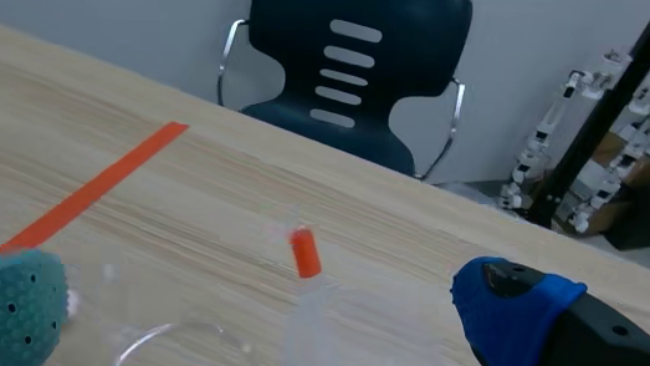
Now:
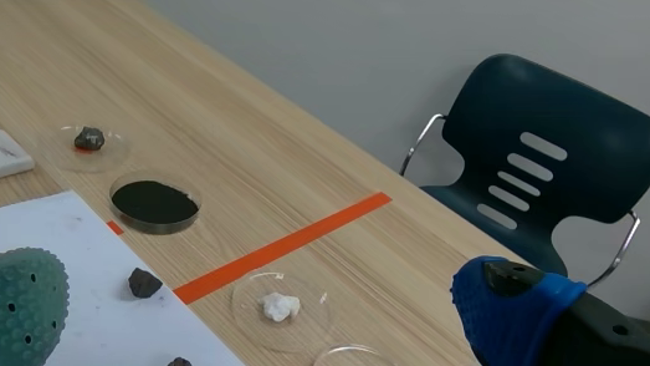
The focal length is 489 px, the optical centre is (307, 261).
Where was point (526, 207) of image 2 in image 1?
[358, 100]
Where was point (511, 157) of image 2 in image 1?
[328, 50]
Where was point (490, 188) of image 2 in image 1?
[317, 90]
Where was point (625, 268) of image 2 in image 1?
[464, 137]
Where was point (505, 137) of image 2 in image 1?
[315, 30]
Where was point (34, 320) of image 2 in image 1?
on the gripper
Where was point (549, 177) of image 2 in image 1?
[371, 63]
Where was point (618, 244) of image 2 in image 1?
[449, 114]
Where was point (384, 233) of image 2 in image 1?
[183, 170]
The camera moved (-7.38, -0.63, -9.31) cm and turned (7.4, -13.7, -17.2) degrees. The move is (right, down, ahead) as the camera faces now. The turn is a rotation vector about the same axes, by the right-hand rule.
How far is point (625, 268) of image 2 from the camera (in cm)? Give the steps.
Match in image 1: (464, 137)
Lens distortion: small
Without the rotation = (464, 137) rotated by (-7.4, 13.7, 17.2) degrees = (625, 266)
Disparity in y = 266 - 268 = -2 px, too small to triangulate
Estimated depth: about 163.8 cm
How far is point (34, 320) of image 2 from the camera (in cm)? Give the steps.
Match in image 1: it moves with the camera, so can't triangulate
Estimated depth: about 9.5 cm
